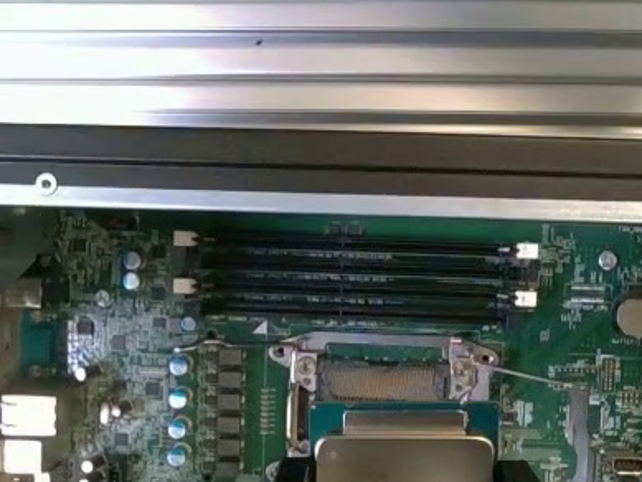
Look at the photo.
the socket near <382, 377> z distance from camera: 29 cm
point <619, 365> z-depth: 29 cm
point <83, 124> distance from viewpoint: 15 cm
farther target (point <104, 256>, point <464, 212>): Point <104, 256>
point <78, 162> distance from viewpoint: 15 cm
